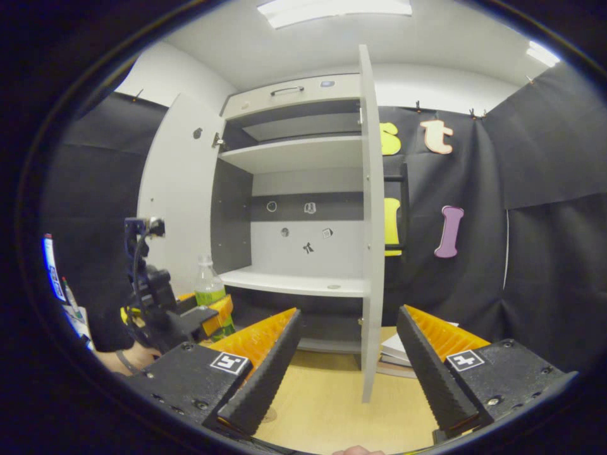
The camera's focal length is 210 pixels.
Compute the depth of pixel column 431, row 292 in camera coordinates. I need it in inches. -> 32.5 in.
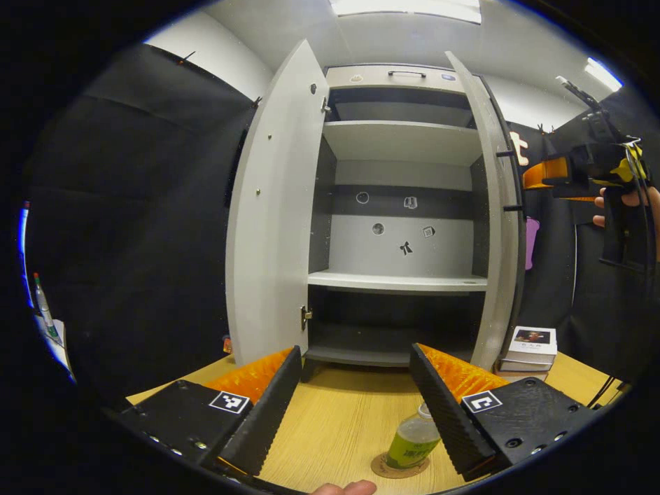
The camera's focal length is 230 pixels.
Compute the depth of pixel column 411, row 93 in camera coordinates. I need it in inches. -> 18.7 in.
